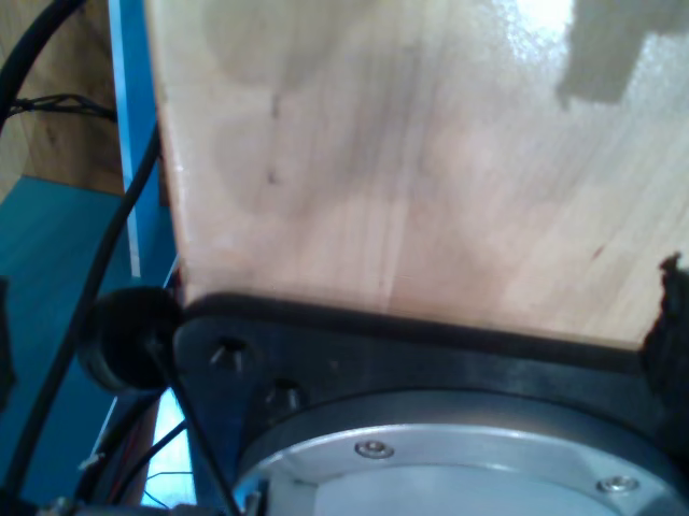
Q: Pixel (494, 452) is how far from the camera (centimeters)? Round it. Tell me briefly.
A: Estimated at 14 centimeters.
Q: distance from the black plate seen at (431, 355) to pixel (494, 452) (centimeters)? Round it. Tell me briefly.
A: About 3 centimeters apart.
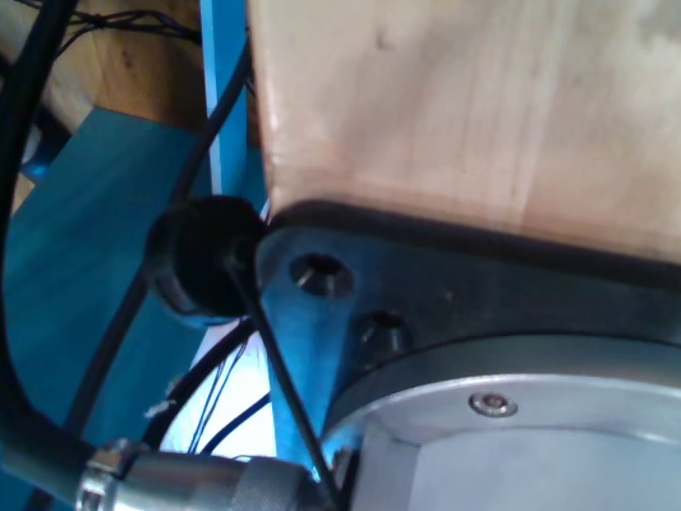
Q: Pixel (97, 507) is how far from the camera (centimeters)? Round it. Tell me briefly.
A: Estimated at 15 centimeters.
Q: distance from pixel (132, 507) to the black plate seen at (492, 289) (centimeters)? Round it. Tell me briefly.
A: About 8 centimeters apart.
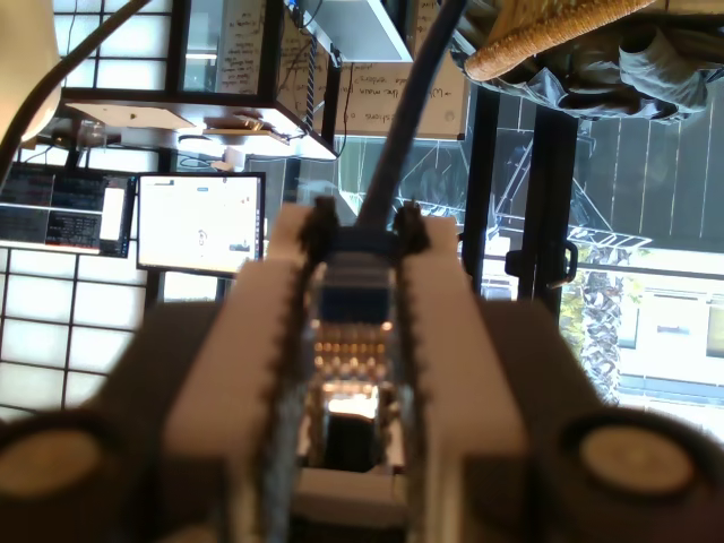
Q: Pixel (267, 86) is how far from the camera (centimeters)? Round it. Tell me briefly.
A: Estimated at 168 centimeters.
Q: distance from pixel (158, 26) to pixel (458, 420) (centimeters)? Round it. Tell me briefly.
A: About 269 centimeters apart.
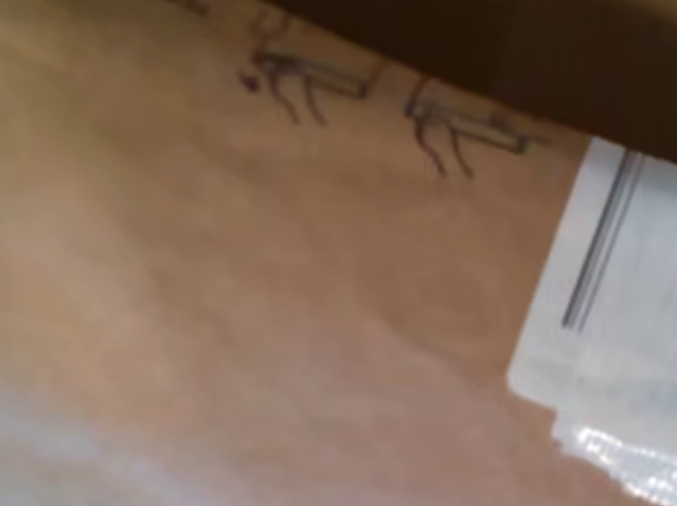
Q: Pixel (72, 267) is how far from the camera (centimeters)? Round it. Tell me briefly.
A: Estimated at 22 centimeters.
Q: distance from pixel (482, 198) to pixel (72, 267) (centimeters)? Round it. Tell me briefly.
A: About 7 centimeters apart.
